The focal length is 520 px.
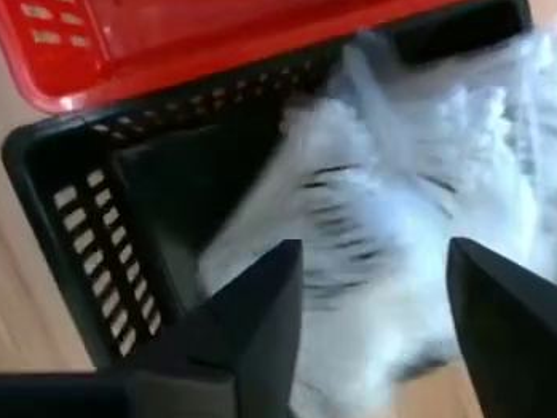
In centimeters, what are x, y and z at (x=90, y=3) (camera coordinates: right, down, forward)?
(-6.3, -6.9, 17.9)

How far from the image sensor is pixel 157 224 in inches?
7.79

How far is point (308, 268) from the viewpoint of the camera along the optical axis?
14.5 centimetres

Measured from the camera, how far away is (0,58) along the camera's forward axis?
0.594 ft

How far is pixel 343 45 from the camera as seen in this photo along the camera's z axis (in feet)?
0.47

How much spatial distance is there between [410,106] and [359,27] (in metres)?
0.03

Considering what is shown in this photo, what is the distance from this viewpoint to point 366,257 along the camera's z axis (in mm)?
141

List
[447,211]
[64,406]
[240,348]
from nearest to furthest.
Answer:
[64,406]
[240,348]
[447,211]

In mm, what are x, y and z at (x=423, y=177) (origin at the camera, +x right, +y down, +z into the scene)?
(39, -8, 136)

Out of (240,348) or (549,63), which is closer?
(240,348)

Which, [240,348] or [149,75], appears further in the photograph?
[149,75]

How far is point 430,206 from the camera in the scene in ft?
0.44

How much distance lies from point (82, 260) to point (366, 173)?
0.270ft

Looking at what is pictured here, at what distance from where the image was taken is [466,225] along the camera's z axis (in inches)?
5.29

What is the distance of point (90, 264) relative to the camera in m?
0.16

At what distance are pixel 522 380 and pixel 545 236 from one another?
0.08 metres

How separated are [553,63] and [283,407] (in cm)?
11.7

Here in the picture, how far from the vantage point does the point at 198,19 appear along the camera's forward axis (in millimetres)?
185

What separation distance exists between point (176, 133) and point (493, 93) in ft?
0.36

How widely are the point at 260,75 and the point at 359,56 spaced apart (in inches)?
1.16

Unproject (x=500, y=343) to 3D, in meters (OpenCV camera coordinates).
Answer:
(0.035, 0.021, 0.079)

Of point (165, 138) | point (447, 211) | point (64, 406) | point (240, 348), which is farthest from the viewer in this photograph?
point (165, 138)

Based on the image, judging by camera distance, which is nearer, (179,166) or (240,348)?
(240,348)
